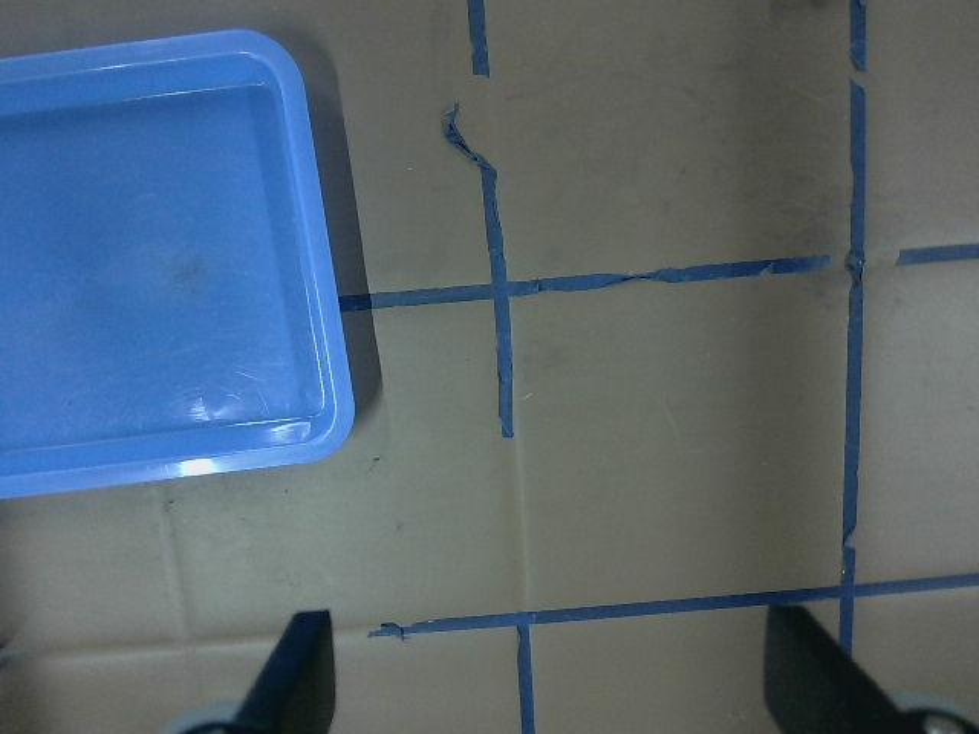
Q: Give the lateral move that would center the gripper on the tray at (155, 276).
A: left: 0.234 m
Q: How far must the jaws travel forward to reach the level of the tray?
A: approx. 0.313 m
